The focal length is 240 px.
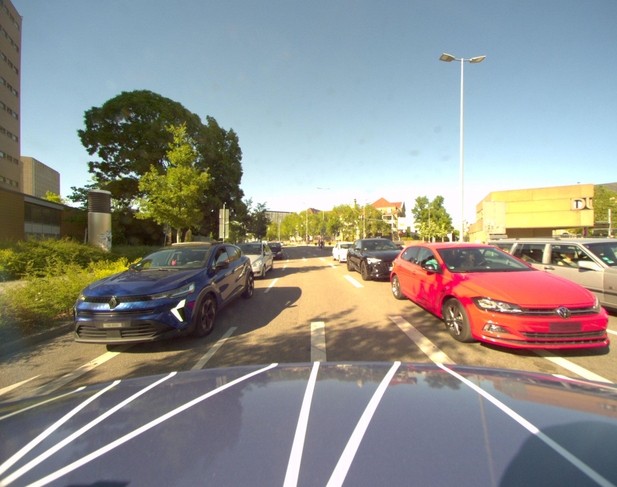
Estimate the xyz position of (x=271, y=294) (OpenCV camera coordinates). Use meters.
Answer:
(-1.18, 1.66, 7.75)

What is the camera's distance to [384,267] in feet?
26.5

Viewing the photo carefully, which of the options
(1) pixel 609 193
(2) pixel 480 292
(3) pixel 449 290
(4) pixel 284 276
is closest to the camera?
(2) pixel 480 292

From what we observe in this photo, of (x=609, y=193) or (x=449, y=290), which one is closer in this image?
(x=449, y=290)

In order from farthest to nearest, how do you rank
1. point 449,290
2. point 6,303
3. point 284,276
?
point 284,276, point 6,303, point 449,290

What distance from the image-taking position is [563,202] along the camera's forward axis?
26259 mm

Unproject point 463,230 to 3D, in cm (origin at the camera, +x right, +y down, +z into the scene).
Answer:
(899, -75, 1354)

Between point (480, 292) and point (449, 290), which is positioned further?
point (449, 290)

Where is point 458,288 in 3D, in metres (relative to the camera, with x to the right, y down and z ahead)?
(2.24, 0.67, 3.48)

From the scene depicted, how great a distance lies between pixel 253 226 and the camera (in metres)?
20.9

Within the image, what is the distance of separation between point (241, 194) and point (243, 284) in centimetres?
2742

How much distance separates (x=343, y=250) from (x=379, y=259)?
27.8ft

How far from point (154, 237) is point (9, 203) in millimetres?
19807

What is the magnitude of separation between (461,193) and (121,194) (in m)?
35.4

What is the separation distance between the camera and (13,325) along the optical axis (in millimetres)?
4109

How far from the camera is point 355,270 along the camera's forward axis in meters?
10.1

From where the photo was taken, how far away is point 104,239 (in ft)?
44.4

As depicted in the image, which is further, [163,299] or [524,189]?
[524,189]

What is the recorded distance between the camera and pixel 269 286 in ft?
30.4

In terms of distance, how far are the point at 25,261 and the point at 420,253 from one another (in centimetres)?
1461

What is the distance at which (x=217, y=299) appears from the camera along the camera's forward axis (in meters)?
4.64

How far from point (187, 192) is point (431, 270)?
8.69 meters

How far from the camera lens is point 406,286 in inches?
199
